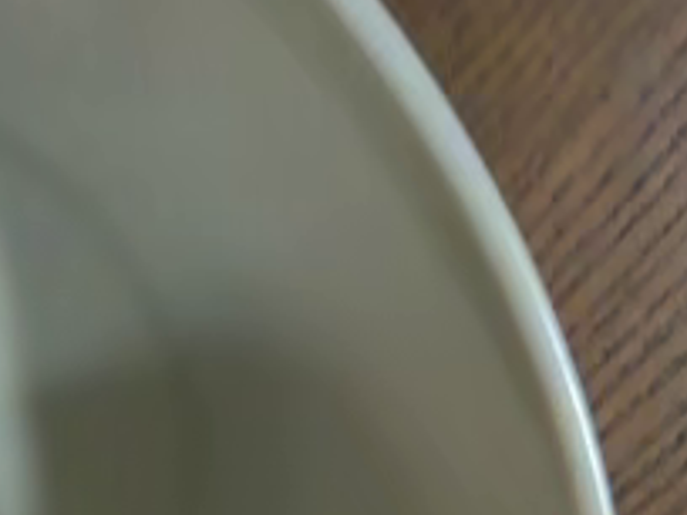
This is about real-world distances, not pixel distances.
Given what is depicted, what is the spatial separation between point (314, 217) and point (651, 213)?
0.132ft

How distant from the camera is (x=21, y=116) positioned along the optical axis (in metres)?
0.125

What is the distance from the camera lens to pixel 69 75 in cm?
12.3

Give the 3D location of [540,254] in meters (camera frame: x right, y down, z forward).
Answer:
(0.023, 0.000, 0.131)

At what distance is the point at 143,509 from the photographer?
0.137 m

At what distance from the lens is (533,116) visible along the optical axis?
12.8 cm

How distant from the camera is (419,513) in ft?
0.420

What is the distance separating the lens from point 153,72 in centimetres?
12.2

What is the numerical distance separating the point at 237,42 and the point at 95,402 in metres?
0.048

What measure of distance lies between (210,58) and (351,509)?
55 mm

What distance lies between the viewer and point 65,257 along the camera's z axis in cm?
13.0

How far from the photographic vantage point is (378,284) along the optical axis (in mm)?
122

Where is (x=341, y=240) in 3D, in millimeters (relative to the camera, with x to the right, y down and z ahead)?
(0, -2, 122)

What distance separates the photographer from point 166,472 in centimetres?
13.6

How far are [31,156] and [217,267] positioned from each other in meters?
0.025

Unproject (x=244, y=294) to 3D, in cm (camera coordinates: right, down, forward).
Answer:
(-1.2, 0.5, 12.8)

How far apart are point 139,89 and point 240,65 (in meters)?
0.012
